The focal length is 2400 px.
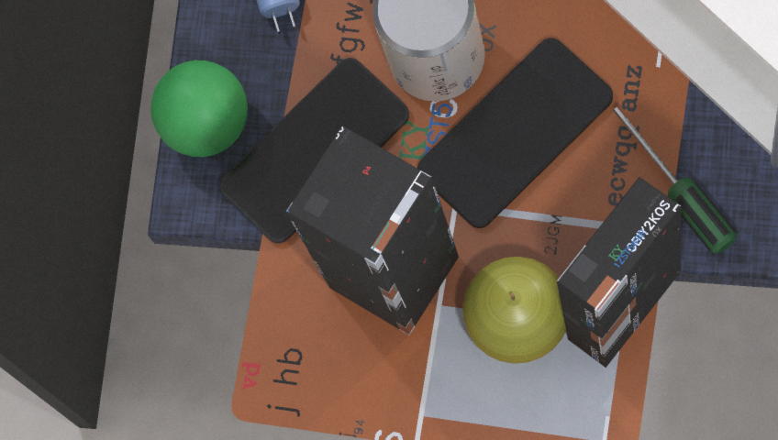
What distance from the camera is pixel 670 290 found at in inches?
105.14

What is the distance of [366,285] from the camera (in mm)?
1690

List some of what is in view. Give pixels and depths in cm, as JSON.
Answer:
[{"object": "ball", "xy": [199, 108], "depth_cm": 178.3}, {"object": "box", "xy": [621, 271], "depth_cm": 159.9}]

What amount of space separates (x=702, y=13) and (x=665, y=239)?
25.8 centimetres

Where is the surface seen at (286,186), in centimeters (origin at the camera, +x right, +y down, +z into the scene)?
(-7.8, -2.5, 182.4)

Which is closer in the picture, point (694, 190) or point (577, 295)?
point (577, 295)

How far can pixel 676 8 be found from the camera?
1828mm

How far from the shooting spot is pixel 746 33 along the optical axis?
1628 mm

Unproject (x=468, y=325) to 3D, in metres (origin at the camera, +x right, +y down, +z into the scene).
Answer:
(0.057, 0.077, 1.739)

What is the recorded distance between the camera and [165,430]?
2.694 metres

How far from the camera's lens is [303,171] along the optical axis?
1.826 meters

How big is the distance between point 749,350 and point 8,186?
85.0 cm

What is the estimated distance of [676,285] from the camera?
267.1cm

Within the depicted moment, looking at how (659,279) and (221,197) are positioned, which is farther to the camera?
(221,197)

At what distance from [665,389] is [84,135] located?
691mm

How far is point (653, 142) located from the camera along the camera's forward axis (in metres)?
1.809

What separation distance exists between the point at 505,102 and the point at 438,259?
5.95 inches

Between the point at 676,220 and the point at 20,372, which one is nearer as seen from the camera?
the point at 676,220
